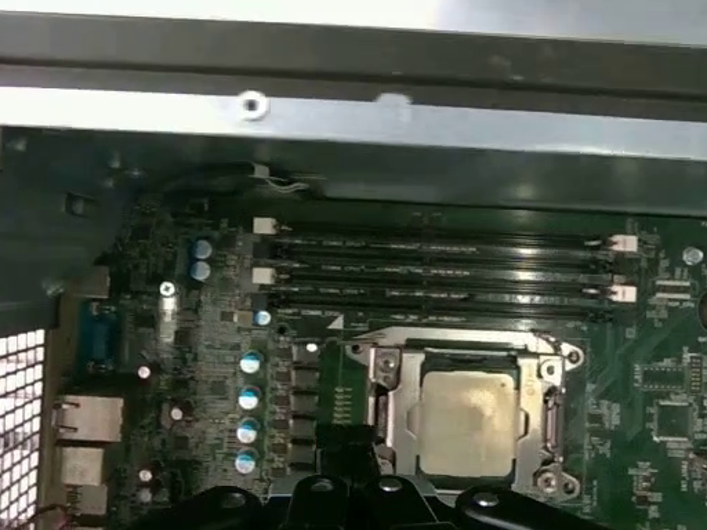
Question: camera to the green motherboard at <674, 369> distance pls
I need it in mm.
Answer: Around 236 mm

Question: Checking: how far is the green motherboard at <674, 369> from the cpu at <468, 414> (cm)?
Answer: Around 9.5 cm

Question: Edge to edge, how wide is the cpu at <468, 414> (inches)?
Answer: Around 1.6 in

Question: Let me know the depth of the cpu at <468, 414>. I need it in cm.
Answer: Around 22.6 cm

